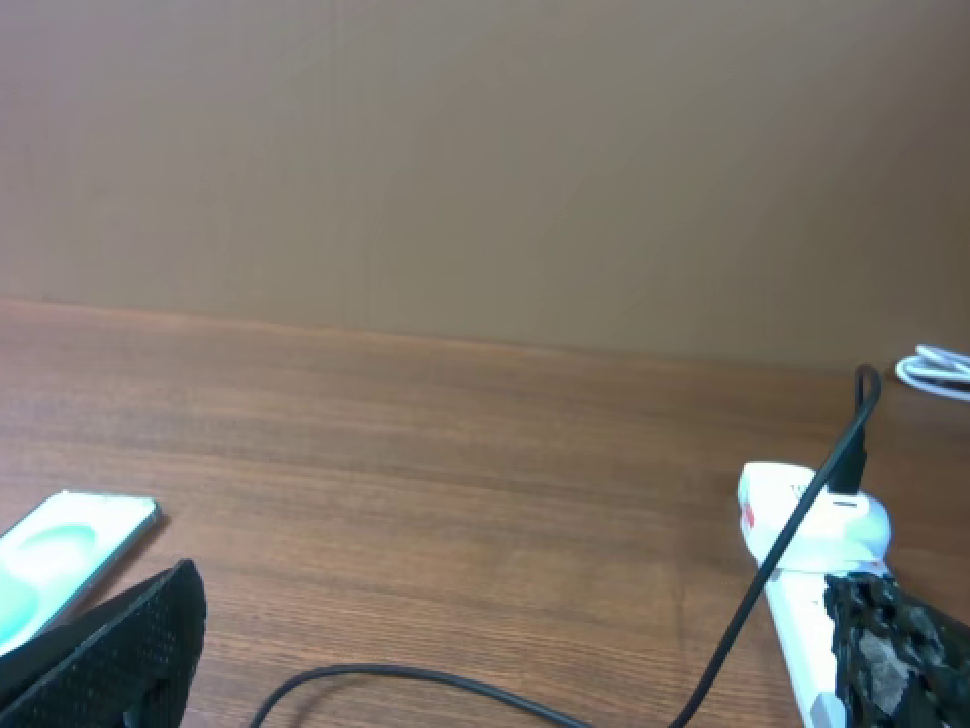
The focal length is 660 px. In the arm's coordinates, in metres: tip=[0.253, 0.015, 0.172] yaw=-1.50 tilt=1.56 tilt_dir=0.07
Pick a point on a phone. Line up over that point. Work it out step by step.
Phone: at (31, 575)
Going straight down, the gripper lands: below the image
Error right in the image ≈ -0.240 m
Error up in the image ≈ 0.180 m
Image right, in the arm's axes = (cos(yaw), sin(yaw)) = (cos(-1.50), sin(-1.50)) = (0.071, -0.997)
Image up, in the arm's axes = (-sin(yaw), cos(yaw)) = (0.997, 0.071)
Move = error right × image right + error up × image up = -0.240 × (0.071, -0.997) + 0.180 × (0.997, 0.071) = (0.162, 0.252) m
Goal = tip + move = (0.253, 0.015) + (0.162, 0.252) = (0.415, 0.267) m
Length of the move = √(0.162² + 0.252²) = 0.300 m
Lined up before moving (within 0.02 m)? 0.300 ≥ 0.02, so no
